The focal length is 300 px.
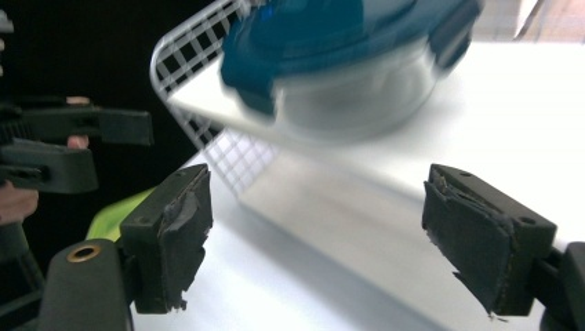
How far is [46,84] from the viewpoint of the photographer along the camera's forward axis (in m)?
0.898

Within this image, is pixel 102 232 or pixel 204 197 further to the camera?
pixel 102 232

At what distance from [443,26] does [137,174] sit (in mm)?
1130

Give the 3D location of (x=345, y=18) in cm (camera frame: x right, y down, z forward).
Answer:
(2.9, -7.9, 16.0)

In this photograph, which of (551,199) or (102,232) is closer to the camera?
(551,199)

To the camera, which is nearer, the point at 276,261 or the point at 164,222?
the point at 164,222

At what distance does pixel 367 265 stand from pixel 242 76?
0.823ft

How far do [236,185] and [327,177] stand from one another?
6.35 inches

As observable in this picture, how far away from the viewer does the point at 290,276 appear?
1.198 ft

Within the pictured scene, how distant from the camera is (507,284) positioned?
6.7 centimetres

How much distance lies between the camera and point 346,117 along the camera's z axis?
19.8 centimetres

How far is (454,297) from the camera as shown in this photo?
280 millimetres

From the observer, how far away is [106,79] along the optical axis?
100.6 centimetres

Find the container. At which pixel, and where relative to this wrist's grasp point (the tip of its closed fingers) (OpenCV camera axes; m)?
[345, 57], offset (0.017, -0.059, 0.034)

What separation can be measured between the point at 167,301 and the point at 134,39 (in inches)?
47.14

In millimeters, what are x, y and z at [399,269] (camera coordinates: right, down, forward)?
(113, 110, 314)

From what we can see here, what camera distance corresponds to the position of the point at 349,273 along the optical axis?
34.4cm

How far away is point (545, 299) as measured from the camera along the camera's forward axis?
0.063 metres
